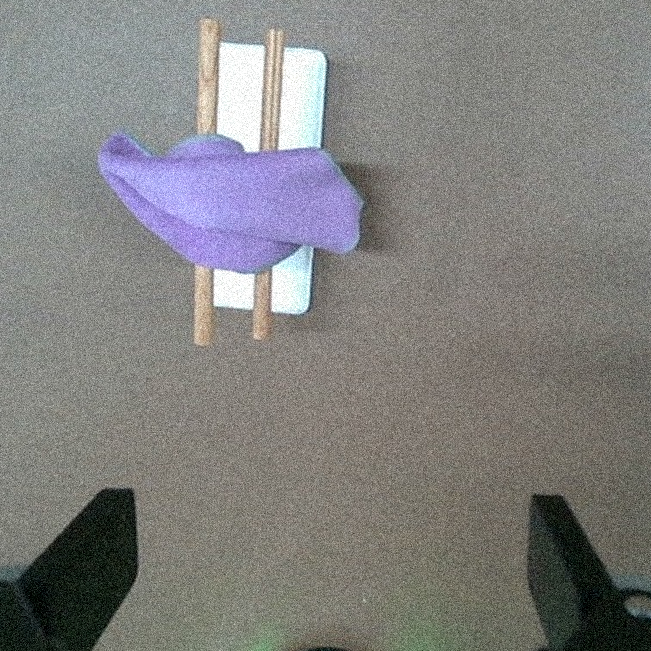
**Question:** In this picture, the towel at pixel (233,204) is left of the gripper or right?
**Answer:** Left.

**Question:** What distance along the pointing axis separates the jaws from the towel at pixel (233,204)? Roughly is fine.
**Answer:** 0.33 meters.

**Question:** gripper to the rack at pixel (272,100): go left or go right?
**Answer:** Left.

